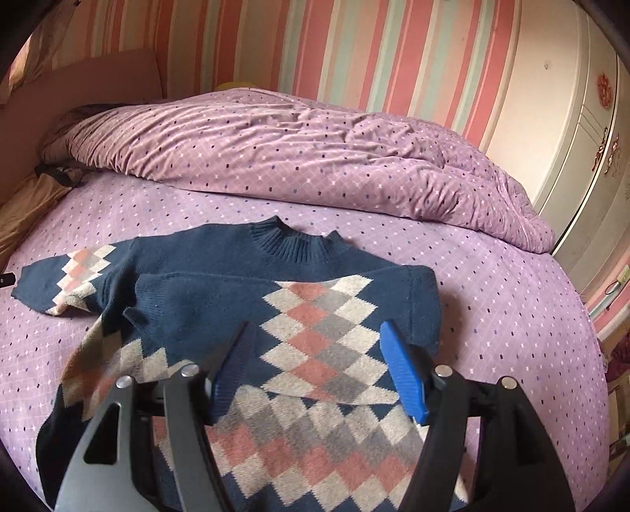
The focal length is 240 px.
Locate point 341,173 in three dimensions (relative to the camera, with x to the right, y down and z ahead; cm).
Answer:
(5.6, -18.5, 50.1)

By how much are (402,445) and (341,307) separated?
0.652ft

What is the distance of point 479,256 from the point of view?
0.50m

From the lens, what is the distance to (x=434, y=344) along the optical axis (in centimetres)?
26.7

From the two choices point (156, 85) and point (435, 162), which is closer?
point (435, 162)

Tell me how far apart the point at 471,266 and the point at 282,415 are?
0.47 metres

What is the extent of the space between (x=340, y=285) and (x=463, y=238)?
0.43 m

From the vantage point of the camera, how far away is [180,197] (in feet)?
1.66

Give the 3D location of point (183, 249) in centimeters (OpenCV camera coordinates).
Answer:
(-22.3, -1.6, 36.8)

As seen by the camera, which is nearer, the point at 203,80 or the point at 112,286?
the point at 112,286

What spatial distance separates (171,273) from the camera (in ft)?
1.05

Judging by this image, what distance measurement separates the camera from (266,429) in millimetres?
209

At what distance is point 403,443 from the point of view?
207 mm

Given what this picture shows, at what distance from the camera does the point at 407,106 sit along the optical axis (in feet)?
3.63

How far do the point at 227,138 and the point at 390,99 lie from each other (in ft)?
3.47

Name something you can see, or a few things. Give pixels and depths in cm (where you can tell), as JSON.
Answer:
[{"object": "ribbed collar", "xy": [295, 240], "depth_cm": 40.1}, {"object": "striped wall", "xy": [354, 47]}]

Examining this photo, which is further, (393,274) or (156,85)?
(156,85)

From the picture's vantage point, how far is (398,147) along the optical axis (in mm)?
598
